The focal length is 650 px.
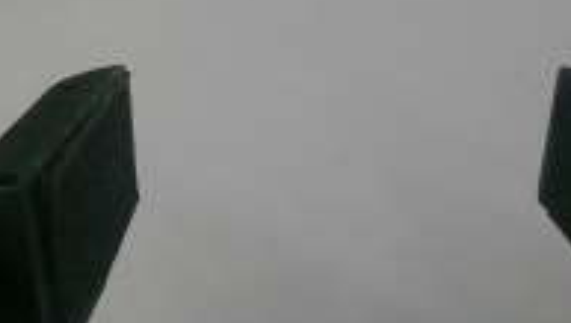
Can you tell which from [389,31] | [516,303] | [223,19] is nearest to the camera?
[516,303]

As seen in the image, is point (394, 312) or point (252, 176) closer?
point (394, 312)

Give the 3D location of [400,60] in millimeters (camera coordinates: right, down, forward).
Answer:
(40, -35, 219)

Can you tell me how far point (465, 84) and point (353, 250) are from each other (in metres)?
0.072

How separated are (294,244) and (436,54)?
0.288ft

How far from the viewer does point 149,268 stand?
17.9 centimetres

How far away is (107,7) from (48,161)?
213mm

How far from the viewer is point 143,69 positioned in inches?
9.34

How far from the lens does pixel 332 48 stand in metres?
0.230

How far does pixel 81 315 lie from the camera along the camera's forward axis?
0.083m

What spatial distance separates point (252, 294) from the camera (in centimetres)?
16.8

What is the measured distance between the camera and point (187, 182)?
0.198 m

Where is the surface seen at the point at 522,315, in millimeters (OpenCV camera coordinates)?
(55, 35, 153)

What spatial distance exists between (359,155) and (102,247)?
0.115 meters

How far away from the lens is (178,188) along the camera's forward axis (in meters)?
0.196

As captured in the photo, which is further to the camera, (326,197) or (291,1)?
(291,1)

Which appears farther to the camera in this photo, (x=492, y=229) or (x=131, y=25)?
(x=131, y=25)

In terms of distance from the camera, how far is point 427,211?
177 mm

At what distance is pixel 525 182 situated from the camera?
178 millimetres

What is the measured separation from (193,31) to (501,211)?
13.7cm

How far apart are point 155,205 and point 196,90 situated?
0.050m

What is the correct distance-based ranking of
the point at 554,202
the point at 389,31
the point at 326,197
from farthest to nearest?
the point at 389,31, the point at 326,197, the point at 554,202

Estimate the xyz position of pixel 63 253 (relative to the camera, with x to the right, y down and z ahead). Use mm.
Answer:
(-26, 11, 76)
